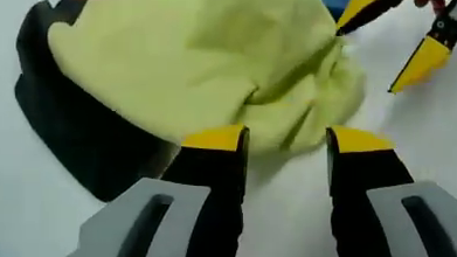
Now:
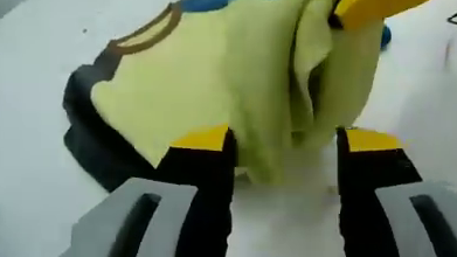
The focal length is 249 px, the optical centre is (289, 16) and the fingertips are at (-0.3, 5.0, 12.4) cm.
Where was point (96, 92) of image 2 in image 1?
[54, 34]
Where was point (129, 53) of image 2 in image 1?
out of view
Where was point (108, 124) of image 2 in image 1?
[64, 72]
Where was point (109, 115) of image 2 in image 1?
[68, 62]
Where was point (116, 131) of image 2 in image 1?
[73, 81]
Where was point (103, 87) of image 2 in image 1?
[63, 29]
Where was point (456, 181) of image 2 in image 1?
[444, 181]
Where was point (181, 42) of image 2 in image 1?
out of view
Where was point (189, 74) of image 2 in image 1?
[159, 25]
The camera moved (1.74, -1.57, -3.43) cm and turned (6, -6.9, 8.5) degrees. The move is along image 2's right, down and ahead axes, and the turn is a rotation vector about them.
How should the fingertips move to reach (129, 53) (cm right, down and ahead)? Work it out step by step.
Same point in image 1: out of view, so can't triangulate
Estimated depth ≈ 28.6 cm
Right of the camera ≈ -21.8 cm
Down from the camera ≈ 4.9 cm
Offset = (right, down, depth) - fingertips = (-21.8, 4.9, 28.6) - (-0.3, 5.0, 12.4) = (-21.5, -0.1, 16.2) cm
Between the fingers? no
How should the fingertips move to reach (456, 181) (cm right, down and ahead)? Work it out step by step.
Same point in image 1: (444, 181)
Lens distortion: too large to triangulate
Estimated depth ≈ 13.9 cm
Right of the camera ≈ 14.2 cm
Down from the camera ≈ 14.0 cm
Offset = (right, down, depth) - fingertips = (14.2, 14.0, 13.9) - (-0.3, 5.0, 12.4) = (14.5, 9.0, 1.5) cm
Between the fingers? no
